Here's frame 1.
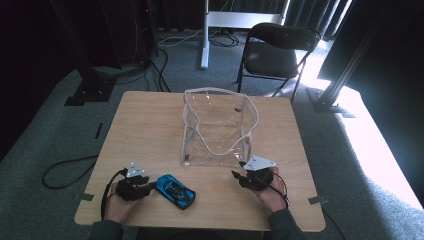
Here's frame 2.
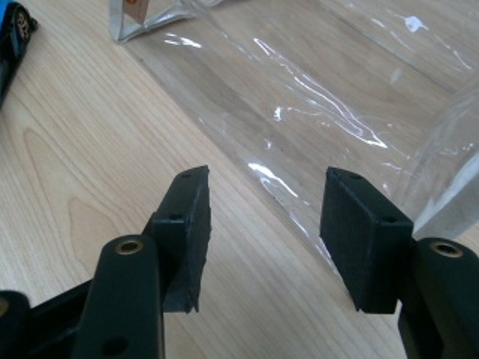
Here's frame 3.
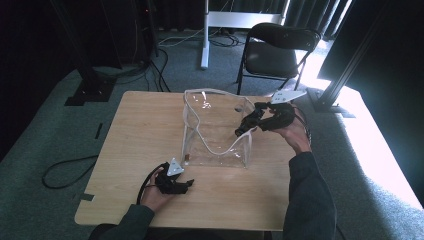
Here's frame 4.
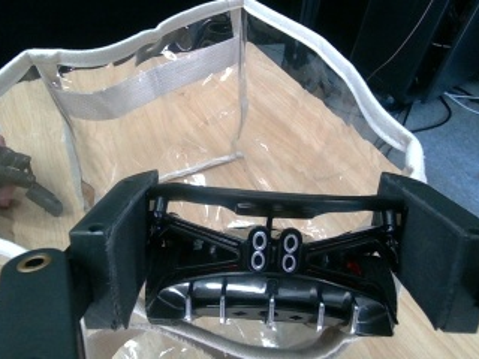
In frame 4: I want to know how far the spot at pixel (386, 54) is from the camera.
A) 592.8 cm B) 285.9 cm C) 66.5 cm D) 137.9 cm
D
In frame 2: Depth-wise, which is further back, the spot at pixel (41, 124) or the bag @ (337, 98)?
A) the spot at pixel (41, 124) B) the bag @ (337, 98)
B
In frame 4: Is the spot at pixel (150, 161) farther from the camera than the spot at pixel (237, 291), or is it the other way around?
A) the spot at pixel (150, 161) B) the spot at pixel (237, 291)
A
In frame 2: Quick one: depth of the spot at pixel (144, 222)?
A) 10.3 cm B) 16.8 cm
B
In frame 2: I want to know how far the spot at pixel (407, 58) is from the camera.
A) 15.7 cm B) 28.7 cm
B
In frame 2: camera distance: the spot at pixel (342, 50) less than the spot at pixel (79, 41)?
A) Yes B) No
B
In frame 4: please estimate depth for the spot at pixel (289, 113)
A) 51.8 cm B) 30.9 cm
A
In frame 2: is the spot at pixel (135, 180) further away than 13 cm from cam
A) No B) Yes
B
